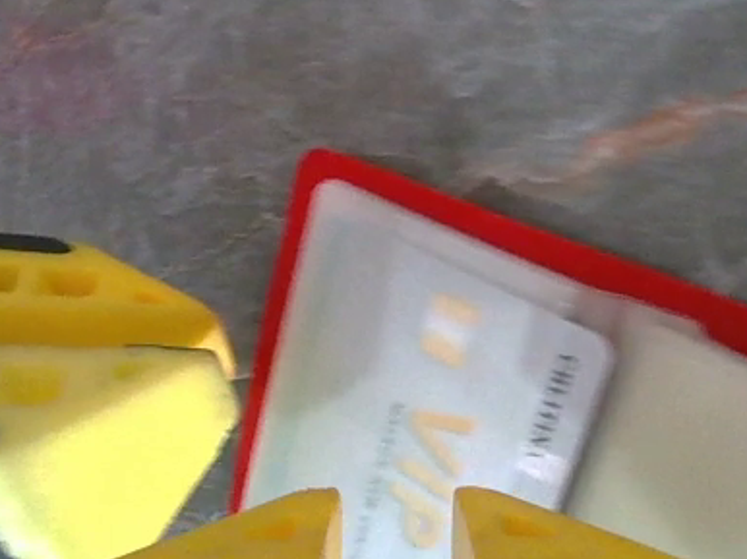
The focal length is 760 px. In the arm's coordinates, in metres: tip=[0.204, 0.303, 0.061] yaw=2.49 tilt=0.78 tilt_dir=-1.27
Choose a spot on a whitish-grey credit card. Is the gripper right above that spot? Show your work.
Whitish-grey credit card: at (477, 385)
Spot straight below the gripper: (533, 456)
Gap right in the image ≈ -0.010 m
Gap up in the image ≈ 0.010 m
Image right, in the arm's axes = (cos(yaw), sin(yaw)) = (cos(2.49), sin(2.49)) = (-0.795, 0.606)
Image up, in the arm's axes = (-sin(yaw), cos(yaw)) = (-0.606, -0.795)
Move = gap right × image right + gap up × image up = -0.010 × (-0.795, 0.606) + 0.010 × (-0.606, -0.795) = (0.002, -0.014) m
Goal = tip + move = (0.204, 0.303) + (0.002, -0.014) = (0.206, 0.289) m
Distance to move = √(0.002² + (-0.014)²) = 0.014 m
Lined up (within 0.02 m)? 0.014 < 0.02, so yes
